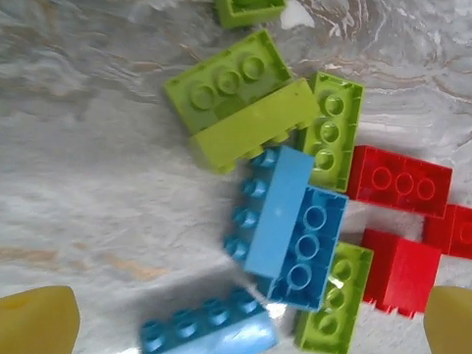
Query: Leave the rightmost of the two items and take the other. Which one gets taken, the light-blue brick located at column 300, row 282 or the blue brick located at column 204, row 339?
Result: The blue brick.
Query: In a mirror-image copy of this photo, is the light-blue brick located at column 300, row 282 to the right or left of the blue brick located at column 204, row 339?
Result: Left.
